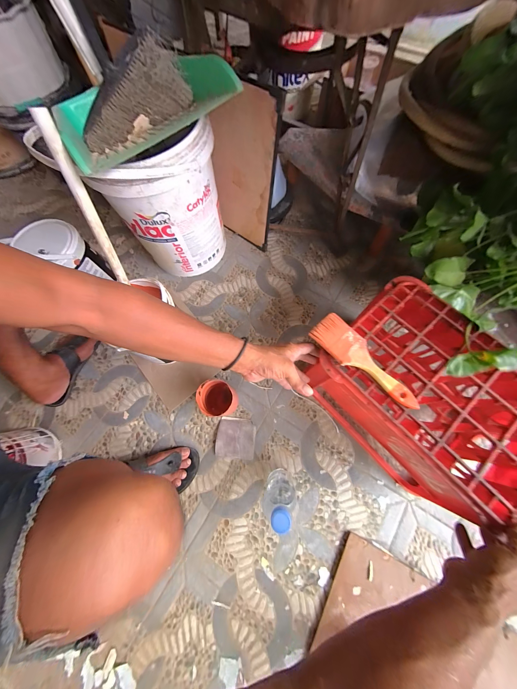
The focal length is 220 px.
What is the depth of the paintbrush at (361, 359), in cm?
38.1
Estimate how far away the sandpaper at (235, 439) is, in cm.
59.1
